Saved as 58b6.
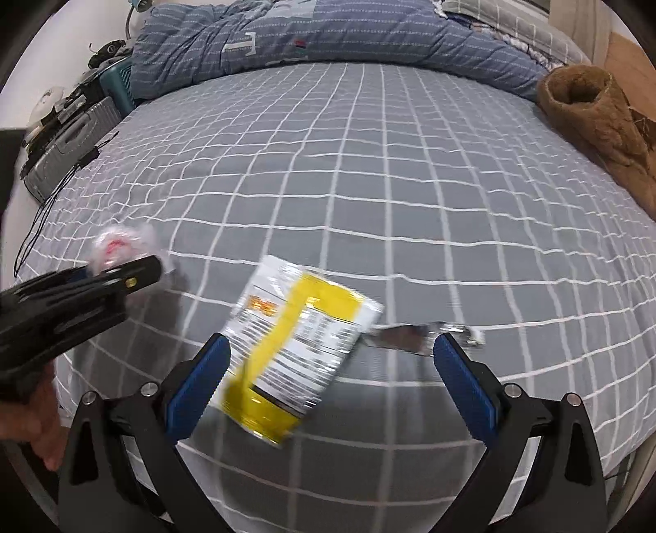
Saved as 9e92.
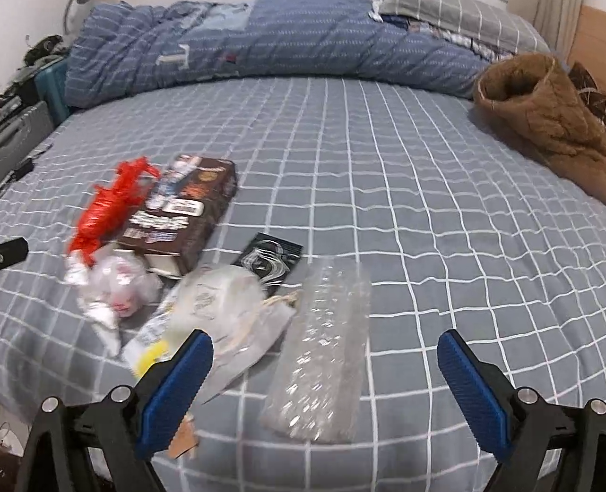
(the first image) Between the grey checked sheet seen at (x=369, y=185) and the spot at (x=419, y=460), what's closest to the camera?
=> the spot at (x=419, y=460)
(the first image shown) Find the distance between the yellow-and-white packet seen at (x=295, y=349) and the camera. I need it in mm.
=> 144 millimetres
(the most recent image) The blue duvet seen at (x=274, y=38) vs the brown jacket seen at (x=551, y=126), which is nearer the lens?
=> the brown jacket
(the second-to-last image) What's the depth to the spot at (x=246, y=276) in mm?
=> 183 millimetres
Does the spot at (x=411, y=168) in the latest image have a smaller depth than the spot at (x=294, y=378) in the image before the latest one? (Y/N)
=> N
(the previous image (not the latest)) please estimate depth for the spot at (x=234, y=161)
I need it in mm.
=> 268 millimetres
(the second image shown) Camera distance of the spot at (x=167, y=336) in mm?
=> 222 millimetres
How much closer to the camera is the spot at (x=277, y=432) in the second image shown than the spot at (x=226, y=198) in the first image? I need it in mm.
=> 51 millimetres
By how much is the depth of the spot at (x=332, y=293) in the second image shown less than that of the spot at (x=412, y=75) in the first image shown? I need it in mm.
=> 282 millimetres
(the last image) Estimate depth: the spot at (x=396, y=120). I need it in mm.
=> 565 millimetres
